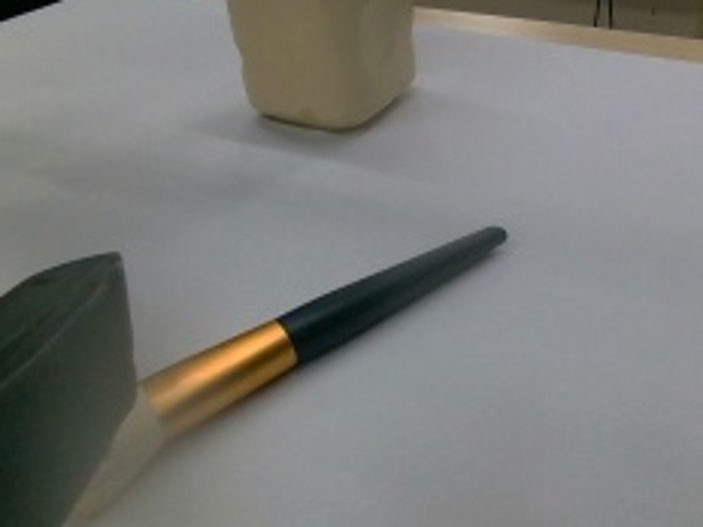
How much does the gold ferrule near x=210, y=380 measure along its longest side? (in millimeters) approximately 44 millimeters
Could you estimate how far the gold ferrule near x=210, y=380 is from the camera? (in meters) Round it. approximately 0.20 meters
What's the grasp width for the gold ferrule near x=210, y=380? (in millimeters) approximately 18 millimeters
